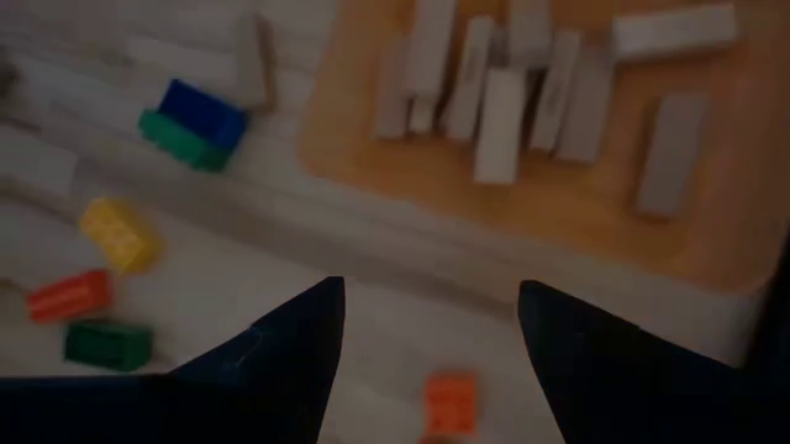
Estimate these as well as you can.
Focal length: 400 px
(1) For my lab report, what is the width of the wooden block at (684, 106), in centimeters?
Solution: 2.7cm
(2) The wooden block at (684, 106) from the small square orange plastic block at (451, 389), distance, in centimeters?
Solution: 22.7cm
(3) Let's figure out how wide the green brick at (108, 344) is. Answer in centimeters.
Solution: 3.5cm
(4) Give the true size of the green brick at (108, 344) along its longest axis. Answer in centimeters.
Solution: 7.1cm
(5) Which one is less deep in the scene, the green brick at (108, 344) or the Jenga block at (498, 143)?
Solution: the Jenga block
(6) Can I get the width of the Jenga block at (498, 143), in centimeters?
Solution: 2.3cm
